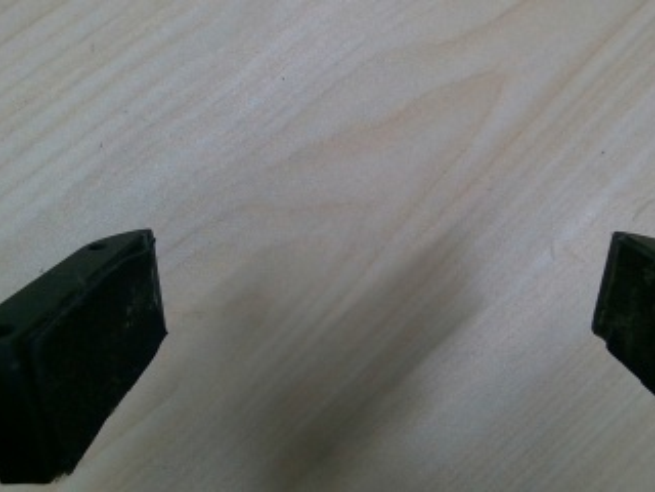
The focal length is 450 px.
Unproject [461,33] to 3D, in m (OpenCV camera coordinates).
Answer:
(0.040, -0.064, 0.131)

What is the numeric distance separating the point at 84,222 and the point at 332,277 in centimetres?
7.0

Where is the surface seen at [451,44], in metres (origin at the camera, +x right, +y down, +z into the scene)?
(0.037, -0.060, 0.131)

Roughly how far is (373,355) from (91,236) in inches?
3.36

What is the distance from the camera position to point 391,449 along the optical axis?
0.415ft

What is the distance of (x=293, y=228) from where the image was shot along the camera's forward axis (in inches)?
5.01

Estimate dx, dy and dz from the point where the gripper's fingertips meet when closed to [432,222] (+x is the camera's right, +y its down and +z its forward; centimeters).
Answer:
(1.6, -0.9, 1.8)

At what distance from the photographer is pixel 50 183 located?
4.93 inches

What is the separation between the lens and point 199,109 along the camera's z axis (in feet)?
0.418

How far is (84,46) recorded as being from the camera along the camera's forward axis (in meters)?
0.127

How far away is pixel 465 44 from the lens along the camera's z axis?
0.131 m

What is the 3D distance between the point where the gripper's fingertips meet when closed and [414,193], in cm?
2.7

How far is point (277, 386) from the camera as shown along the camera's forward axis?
0.126 meters

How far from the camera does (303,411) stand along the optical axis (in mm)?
126

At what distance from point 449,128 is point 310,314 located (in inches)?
2.69

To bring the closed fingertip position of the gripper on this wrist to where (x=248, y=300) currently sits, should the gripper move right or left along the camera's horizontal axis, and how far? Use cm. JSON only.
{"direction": "left", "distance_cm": 3.7}

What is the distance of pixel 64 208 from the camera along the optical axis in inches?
4.92

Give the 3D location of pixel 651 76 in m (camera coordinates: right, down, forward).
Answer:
(0.102, -0.053, 0.133)

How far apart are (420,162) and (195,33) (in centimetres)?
7.4

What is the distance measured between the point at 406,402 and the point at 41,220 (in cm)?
11.4

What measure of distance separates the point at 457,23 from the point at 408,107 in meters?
0.030

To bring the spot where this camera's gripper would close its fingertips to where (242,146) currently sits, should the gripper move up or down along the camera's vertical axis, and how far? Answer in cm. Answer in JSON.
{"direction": "up", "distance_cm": 3.0}
